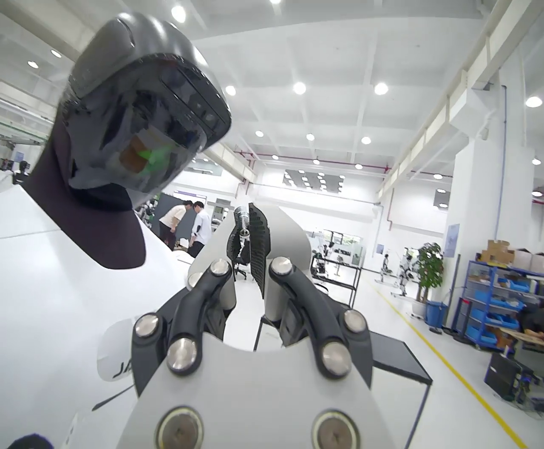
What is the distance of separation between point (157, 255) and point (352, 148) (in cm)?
768.9

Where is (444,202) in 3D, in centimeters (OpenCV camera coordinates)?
(651.7, -52.8, 692.0)

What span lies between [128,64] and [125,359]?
302mm

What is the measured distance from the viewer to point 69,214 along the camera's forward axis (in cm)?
23.1

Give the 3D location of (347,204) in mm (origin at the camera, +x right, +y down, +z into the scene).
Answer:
(3262, -486, 7824)

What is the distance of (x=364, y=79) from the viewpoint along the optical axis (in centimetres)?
432.7

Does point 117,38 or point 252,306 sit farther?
point 252,306

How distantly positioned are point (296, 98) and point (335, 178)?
3736mm

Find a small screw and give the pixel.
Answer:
(243, 221)

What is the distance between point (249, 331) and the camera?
2.655m

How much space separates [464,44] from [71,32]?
728.1 centimetres

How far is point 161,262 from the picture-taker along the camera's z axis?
31.7cm

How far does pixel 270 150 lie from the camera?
8.216 metres

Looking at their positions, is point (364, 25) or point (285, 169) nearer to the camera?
point (364, 25)

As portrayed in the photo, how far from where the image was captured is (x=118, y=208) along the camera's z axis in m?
0.284

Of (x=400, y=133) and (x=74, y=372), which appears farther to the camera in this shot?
(x=400, y=133)

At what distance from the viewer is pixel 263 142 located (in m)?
7.750

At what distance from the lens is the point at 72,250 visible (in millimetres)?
211
